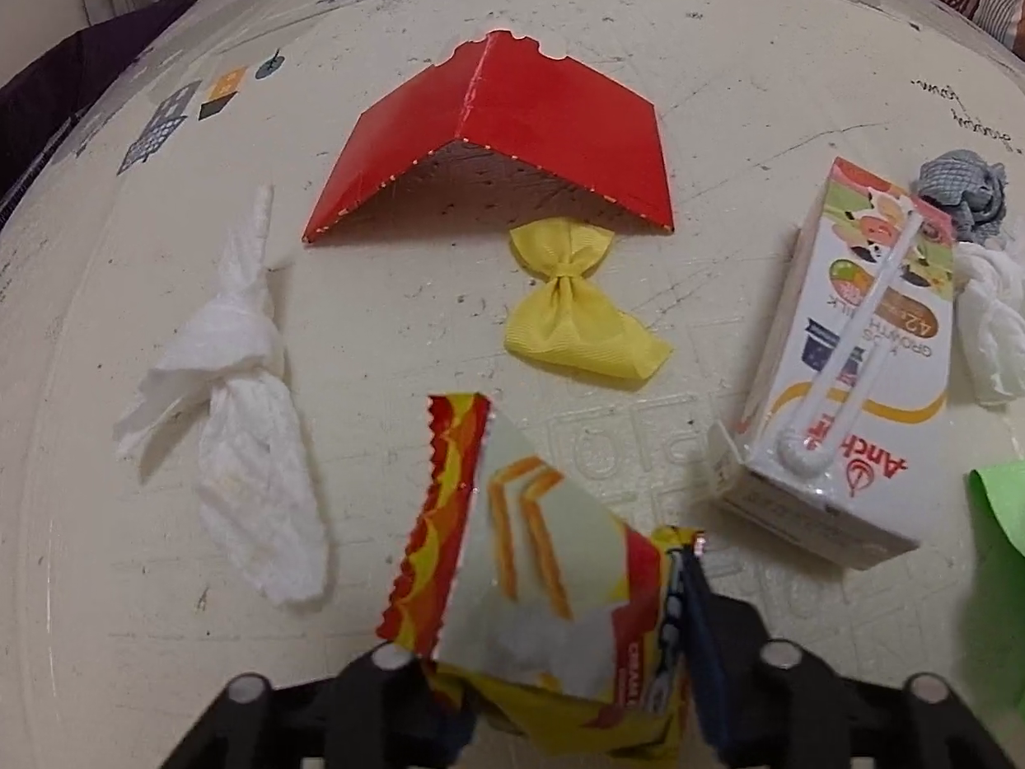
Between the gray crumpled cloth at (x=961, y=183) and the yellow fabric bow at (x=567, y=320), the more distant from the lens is the gray crumpled cloth.
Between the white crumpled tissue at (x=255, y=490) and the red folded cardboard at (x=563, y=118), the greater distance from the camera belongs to the red folded cardboard.
